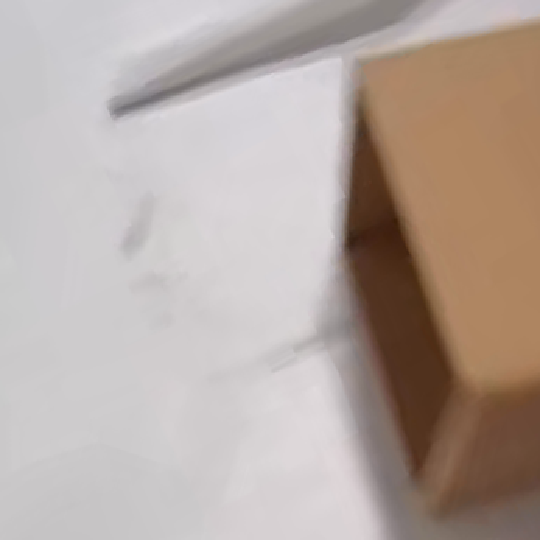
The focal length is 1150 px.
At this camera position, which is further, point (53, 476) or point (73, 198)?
point (73, 198)

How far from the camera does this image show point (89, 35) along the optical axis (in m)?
0.473

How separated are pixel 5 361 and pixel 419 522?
6.29 inches

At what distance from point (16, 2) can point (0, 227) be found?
0.098 meters

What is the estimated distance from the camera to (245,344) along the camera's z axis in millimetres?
413

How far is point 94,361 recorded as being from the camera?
0.422m

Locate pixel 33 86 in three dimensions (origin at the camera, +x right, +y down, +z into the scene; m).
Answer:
(-0.096, -0.075, 0.467)

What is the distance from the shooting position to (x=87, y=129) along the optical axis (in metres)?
0.463

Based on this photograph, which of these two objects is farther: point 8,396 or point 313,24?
point 313,24

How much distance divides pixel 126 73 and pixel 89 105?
2.0 cm

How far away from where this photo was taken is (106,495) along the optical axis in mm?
404

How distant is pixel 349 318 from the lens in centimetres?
40.8

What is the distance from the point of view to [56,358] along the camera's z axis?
0.425 meters

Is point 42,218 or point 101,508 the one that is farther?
point 42,218

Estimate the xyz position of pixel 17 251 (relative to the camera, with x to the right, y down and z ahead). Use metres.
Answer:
(-0.097, -0.008, 0.447)

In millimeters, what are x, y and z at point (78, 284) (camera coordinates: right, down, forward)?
(-72, 5, 438)

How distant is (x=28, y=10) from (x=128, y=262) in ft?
0.396

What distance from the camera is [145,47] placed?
1.543 feet

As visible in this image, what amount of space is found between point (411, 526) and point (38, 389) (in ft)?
0.463

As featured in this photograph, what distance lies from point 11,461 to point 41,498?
1.8cm

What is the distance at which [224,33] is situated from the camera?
1.524 feet
